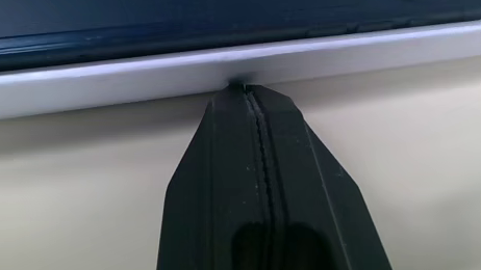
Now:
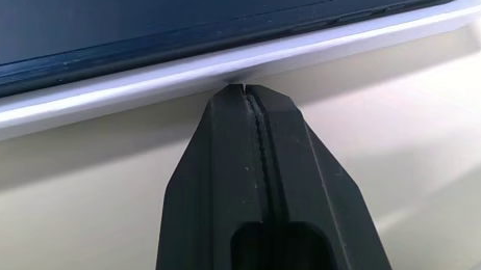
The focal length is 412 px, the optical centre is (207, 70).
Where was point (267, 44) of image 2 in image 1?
moved
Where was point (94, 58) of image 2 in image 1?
moved
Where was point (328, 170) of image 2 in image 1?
on the gripper
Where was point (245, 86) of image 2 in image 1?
on the gripper
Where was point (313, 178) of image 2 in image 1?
on the gripper
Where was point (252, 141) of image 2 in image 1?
on the gripper
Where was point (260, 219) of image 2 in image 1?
on the gripper
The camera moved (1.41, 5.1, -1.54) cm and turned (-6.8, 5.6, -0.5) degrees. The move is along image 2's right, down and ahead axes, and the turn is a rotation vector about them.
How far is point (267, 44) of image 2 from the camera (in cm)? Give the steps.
Same point in image 1: it moved, so can't triangulate
Depth ~ 9.2 cm
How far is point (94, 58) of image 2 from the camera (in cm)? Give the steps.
Same point in image 1: it moved, so can't triangulate
Depth ~ 7.6 cm
